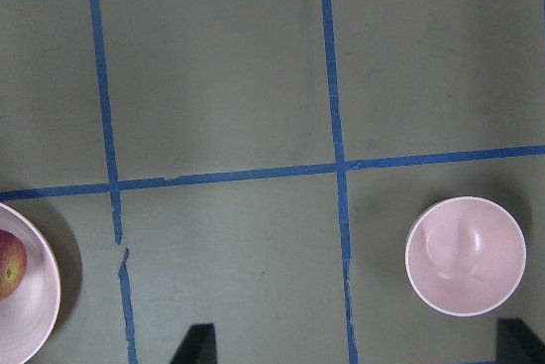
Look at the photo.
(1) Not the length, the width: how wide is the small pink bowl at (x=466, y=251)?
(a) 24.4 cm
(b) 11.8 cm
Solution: (b) 11.8 cm
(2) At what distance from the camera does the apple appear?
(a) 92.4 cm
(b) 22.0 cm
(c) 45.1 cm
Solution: (c) 45.1 cm
